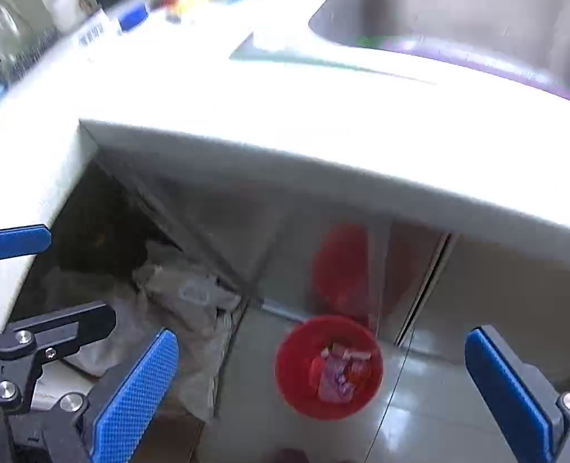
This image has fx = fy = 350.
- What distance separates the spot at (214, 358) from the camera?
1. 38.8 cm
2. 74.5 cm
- 2
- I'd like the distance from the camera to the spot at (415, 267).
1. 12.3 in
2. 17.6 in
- 1
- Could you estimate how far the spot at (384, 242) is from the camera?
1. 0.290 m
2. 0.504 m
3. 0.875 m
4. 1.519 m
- 1
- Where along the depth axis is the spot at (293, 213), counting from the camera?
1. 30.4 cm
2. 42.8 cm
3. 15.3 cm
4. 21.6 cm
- 1
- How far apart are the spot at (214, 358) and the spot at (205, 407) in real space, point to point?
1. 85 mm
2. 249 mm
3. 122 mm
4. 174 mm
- 3
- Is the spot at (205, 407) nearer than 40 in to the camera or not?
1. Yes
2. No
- 1
